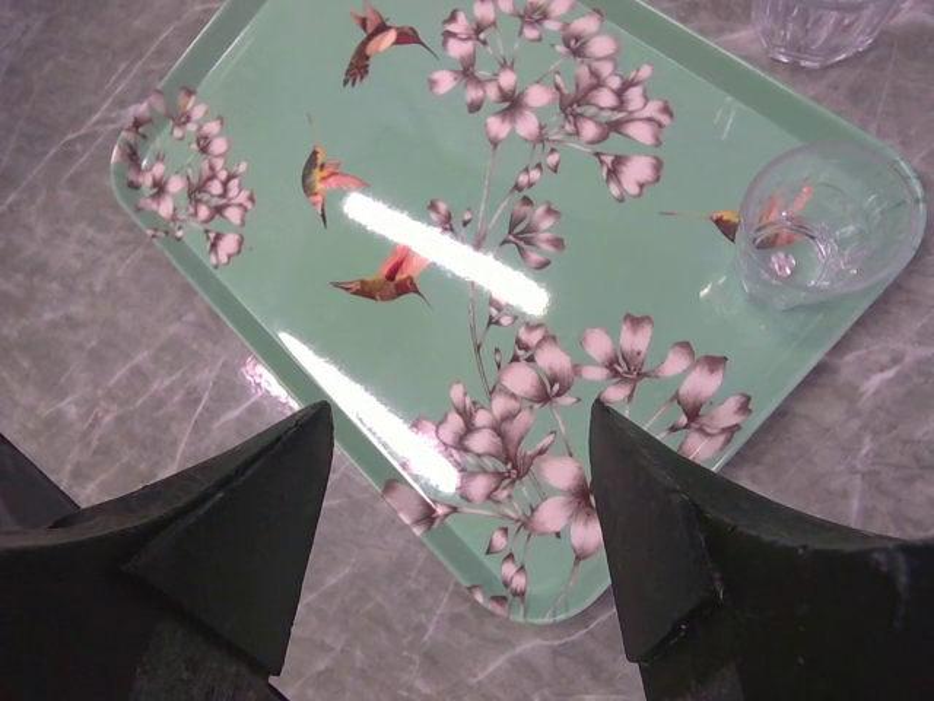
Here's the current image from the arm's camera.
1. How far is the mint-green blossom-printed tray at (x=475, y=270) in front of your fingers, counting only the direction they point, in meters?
0.171 meters
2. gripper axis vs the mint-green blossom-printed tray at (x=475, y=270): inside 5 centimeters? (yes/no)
no
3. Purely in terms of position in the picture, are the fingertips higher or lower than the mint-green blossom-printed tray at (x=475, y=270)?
lower
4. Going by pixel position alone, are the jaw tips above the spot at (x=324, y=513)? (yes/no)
yes
